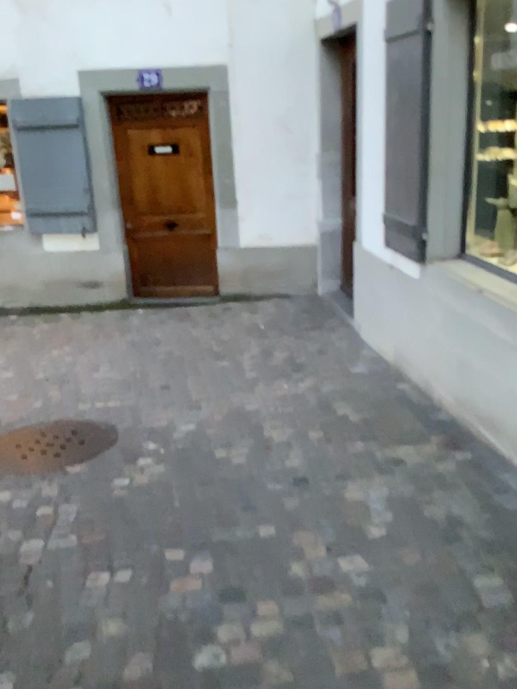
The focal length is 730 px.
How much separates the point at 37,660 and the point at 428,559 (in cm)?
131

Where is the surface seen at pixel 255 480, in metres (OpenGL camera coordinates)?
(-0.01, -0.61, -3.31)

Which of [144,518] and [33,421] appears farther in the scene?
[33,421]

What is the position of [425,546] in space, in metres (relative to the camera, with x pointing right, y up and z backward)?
(0.60, -0.72, -2.63)

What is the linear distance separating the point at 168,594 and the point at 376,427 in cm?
166

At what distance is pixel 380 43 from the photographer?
4334mm

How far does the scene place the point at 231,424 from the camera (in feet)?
13.2

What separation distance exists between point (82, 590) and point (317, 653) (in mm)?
894

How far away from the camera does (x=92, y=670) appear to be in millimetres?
2147

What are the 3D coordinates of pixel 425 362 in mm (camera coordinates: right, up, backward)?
(966, -103, -4224)

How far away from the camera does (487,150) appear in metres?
3.90

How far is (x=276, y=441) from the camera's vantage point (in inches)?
147

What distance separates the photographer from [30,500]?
3341 millimetres

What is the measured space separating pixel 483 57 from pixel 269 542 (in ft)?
9.01

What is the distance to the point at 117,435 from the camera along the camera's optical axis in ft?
13.2

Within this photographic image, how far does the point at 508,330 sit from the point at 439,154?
1.19 metres

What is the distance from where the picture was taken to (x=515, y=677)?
1951 millimetres

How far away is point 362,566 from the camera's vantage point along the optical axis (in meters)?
2.54

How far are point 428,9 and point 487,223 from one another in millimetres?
1178
